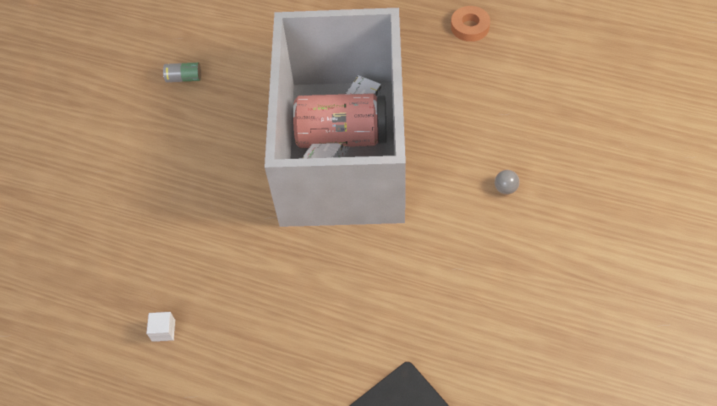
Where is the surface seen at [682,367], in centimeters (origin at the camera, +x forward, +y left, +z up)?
(117.6, -45.9, -23.3)

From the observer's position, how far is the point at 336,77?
1.46 metres

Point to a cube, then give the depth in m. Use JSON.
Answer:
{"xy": [161, 326], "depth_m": 1.210}

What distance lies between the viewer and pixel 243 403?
1.18m

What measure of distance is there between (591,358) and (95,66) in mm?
998

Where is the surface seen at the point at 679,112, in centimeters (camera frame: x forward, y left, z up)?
(140.7, -54.3, 15.2)

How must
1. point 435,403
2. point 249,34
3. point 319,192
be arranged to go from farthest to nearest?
point 249,34 > point 319,192 > point 435,403

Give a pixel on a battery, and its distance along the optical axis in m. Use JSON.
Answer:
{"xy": [182, 72], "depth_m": 1.465}

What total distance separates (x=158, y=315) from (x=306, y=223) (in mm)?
268

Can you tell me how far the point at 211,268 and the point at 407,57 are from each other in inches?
20.66

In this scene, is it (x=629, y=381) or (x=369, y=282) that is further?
(x=369, y=282)

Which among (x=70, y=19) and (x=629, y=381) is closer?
(x=629, y=381)

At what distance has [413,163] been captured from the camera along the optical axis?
1377 millimetres

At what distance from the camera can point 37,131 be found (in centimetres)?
144.7

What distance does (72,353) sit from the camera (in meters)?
1.23

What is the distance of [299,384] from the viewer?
1188 mm

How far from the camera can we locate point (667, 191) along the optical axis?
1.33 meters

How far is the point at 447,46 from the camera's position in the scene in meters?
1.51

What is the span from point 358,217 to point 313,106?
7.70 inches
